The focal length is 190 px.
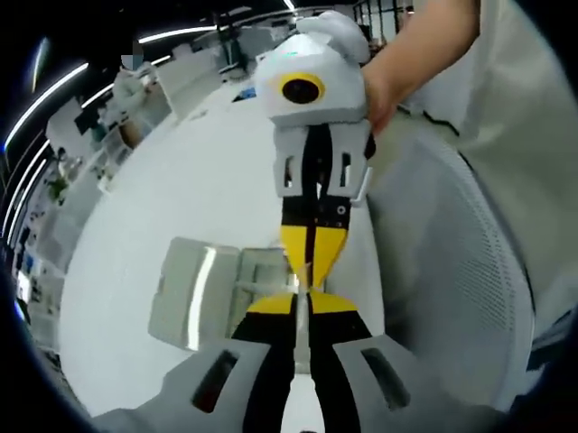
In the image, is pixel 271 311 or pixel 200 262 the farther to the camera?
pixel 200 262

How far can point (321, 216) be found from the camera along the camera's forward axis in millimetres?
132

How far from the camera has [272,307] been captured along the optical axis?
86 millimetres

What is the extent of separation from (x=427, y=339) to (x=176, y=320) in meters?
0.335

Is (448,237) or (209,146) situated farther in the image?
(209,146)

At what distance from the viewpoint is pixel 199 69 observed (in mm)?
939

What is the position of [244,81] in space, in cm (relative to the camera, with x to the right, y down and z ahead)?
(-40.3, -98.2, 118.7)

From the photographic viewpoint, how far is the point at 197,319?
0.667 ft

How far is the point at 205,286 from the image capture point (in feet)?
0.771

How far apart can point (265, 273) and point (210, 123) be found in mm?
725

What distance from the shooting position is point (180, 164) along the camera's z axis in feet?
1.775

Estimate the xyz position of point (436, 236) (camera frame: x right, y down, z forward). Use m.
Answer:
(0.192, 0.037, 0.211)

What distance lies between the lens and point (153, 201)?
451mm

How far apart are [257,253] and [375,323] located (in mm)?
194

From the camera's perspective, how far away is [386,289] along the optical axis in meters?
0.255

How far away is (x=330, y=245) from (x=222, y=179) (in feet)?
1.271

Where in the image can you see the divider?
[302,327]

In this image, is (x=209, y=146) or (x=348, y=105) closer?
(x=348, y=105)

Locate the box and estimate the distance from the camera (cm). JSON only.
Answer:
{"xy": [195, 294], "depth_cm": 22.5}
